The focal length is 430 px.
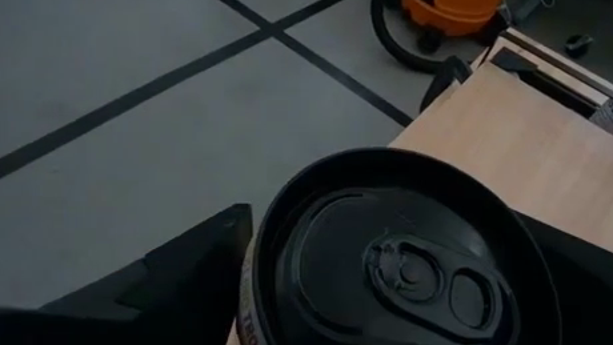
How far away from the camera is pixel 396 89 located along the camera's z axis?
1946 millimetres

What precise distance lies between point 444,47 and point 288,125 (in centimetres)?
103.2

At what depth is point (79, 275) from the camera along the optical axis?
124.4 cm

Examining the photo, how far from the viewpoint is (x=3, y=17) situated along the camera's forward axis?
1847 mm

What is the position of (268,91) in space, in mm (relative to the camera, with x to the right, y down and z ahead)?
(-156, -343, 1814)

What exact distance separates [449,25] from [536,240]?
7.401 ft

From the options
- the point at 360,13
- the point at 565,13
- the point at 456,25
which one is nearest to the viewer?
the point at 456,25

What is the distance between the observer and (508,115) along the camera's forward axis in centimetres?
34.5

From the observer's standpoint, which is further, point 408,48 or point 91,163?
point 408,48

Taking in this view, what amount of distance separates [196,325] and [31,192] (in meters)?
1.541

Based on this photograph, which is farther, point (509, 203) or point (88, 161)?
point (88, 161)

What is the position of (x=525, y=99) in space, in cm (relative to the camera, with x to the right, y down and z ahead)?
(19.3, -6.4, 36.4)

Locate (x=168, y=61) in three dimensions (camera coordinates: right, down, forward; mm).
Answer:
(-579, -468, 1834)

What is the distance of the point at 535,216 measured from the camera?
0.931 ft

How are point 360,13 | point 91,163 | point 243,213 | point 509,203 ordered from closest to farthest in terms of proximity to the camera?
1. point 243,213
2. point 509,203
3. point 91,163
4. point 360,13

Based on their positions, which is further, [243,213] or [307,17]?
[307,17]

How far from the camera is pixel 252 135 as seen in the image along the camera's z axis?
1.647 meters

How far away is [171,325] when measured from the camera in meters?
0.068

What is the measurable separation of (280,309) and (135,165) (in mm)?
1527

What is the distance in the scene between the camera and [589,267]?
0.070 metres

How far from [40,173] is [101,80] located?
467 millimetres

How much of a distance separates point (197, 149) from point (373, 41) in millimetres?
1106

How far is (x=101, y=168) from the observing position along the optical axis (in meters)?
1.466
